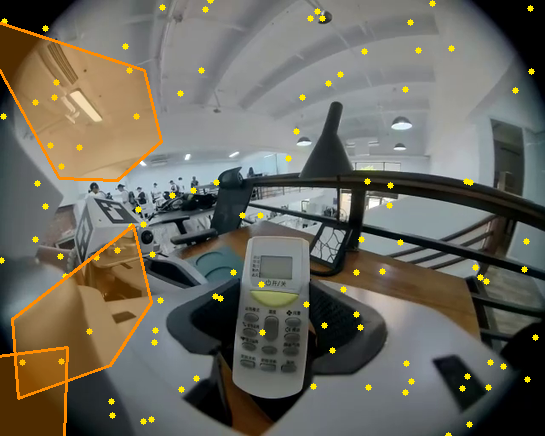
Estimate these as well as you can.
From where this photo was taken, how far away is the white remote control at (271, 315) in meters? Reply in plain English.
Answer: I'd say 0.075 meters.
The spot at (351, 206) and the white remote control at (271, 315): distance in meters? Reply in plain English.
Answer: It comes to 0.526 meters.
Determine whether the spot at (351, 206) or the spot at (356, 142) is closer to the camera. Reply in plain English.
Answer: Closer: the spot at (351, 206)
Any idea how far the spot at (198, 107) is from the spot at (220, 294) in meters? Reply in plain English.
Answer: approx 4.543 meters
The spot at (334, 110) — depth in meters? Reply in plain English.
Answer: Roughly 0.319 meters.
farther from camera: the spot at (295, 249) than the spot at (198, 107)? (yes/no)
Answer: No
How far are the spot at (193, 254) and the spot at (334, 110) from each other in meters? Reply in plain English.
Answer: 0.757 meters
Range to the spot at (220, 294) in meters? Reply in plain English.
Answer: About 0.064 meters from the camera.
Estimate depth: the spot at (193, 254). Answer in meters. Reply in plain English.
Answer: 0.493 meters, roughly.
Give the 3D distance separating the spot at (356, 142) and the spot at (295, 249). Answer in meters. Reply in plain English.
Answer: Estimated: 6.220 meters.
